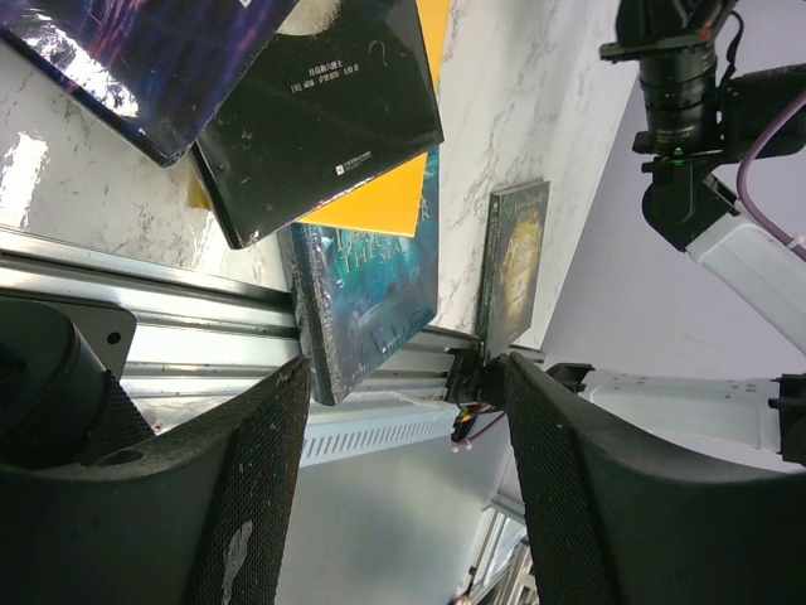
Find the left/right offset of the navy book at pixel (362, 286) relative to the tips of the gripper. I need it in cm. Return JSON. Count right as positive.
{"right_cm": -3.3}
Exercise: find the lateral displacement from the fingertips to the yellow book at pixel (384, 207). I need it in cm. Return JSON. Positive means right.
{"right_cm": -1.4}
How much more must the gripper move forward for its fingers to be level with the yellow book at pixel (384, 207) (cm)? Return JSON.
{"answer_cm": 16.4}
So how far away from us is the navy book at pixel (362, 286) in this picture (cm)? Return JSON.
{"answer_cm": 36.3}
